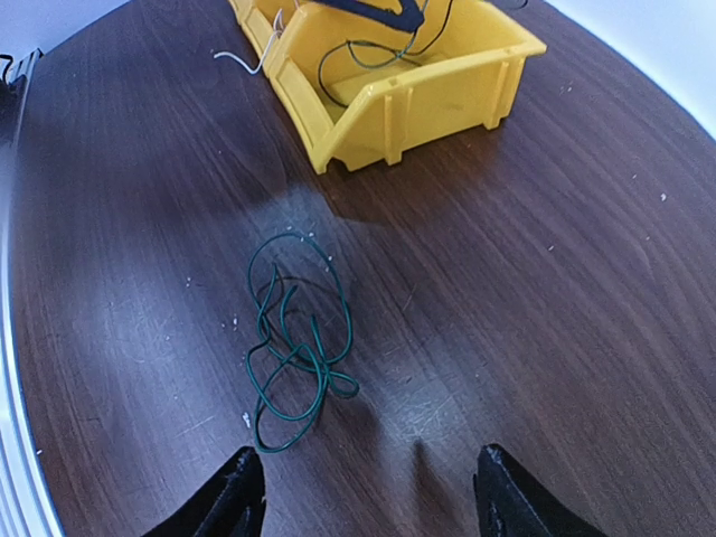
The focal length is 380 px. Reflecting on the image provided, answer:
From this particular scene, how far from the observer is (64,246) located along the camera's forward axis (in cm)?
26.1

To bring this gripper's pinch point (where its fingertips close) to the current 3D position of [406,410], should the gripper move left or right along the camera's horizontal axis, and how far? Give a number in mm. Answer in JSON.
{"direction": "right", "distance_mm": 22}

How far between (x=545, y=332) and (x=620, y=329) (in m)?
0.058

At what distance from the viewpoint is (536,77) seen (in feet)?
1.022

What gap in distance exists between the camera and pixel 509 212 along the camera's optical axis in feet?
0.819

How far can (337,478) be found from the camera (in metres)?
0.187

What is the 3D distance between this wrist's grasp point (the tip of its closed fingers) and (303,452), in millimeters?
118

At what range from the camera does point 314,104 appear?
24.2 cm

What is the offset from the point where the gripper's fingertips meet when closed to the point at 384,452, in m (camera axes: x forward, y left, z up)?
(0.099, -0.010, -0.048)

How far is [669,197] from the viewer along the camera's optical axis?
25.0 cm

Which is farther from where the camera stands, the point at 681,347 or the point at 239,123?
the point at 239,123

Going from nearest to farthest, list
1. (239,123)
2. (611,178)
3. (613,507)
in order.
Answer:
(613,507) < (611,178) < (239,123)

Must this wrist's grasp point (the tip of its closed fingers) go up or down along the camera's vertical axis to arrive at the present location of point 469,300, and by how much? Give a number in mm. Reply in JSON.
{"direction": "up", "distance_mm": 34}

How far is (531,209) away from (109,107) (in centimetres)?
43.6

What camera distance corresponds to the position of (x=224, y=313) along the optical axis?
0.753 feet

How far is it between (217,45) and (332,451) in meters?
0.421

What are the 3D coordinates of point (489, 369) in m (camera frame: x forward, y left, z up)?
(0.207, -0.073, -0.060)

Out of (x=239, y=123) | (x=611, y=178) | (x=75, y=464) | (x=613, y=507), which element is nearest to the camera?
(x=613, y=507)

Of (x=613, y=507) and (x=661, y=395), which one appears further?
(x=661, y=395)

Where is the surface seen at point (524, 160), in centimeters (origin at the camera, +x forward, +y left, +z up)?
(26.8, -12.4, 8.2)

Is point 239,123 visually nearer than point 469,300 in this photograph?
No

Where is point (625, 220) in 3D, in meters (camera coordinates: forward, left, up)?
(0.242, -0.201, 0.035)

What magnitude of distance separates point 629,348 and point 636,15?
1.326 feet

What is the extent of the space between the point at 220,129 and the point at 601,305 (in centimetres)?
32.7

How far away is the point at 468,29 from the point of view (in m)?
0.272

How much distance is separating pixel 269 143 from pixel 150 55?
268 millimetres

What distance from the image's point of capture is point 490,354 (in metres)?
0.211
